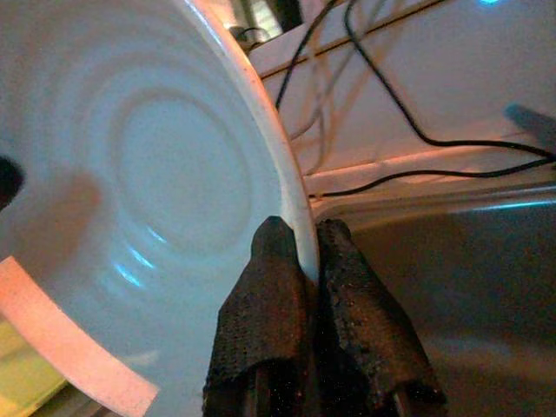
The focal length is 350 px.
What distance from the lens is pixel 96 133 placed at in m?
0.146

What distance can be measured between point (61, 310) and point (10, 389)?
6.92 inches

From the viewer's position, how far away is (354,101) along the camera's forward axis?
1.411 ft

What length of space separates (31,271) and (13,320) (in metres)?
0.023

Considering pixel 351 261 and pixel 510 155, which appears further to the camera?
pixel 510 155

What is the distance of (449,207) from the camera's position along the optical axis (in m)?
0.346

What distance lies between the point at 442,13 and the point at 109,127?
352mm

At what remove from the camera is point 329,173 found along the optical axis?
1.642 ft

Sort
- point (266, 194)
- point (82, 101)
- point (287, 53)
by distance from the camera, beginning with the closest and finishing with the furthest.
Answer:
point (266, 194) < point (82, 101) < point (287, 53)

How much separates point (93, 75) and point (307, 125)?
373mm

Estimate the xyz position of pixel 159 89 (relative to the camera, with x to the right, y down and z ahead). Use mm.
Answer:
(-42, -40, 121)

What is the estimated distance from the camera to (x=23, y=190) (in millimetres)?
161

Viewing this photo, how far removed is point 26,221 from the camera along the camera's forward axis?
0.168 meters

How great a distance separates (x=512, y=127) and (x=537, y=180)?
6.1 centimetres

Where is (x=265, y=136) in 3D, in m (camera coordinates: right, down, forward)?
(-0.002, -0.013, 0.066)

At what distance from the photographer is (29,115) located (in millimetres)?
142

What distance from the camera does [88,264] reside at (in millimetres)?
170

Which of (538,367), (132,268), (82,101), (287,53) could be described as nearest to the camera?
(82,101)

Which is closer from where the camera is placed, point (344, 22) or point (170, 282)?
point (170, 282)

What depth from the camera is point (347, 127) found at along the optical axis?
45.4cm

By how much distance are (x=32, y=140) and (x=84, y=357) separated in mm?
102

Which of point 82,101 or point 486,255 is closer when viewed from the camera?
point 82,101

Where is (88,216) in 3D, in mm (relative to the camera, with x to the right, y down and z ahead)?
(-93, 6, 168)
